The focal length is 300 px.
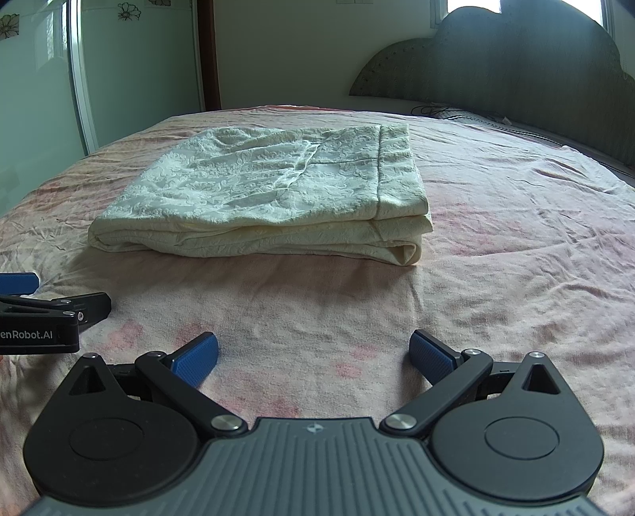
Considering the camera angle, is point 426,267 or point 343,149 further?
point 343,149

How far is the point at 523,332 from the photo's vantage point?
0.481ft

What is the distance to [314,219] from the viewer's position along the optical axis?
0.614 feet

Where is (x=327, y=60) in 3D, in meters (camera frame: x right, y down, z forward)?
(0.048, -1.044, 1.170)

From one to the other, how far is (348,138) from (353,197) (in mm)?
134

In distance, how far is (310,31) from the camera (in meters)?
1.09

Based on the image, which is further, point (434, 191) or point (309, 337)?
point (434, 191)

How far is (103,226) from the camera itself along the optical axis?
0.20m

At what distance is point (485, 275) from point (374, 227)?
0.09 meters

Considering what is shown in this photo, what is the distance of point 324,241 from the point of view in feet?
0.64

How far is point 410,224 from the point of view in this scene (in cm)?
18.5

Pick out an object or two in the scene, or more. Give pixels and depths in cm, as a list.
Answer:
- pants (270,195): 20.7 cm

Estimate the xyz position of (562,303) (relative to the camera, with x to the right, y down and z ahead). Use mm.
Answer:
(182, 24, 157)

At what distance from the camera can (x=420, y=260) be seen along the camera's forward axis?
0.20 metres

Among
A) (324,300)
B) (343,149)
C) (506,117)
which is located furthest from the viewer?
(506,117)

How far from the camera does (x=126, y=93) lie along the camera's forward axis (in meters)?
0.89

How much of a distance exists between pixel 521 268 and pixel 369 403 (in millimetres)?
165

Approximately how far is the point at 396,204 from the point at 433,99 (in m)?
1.27
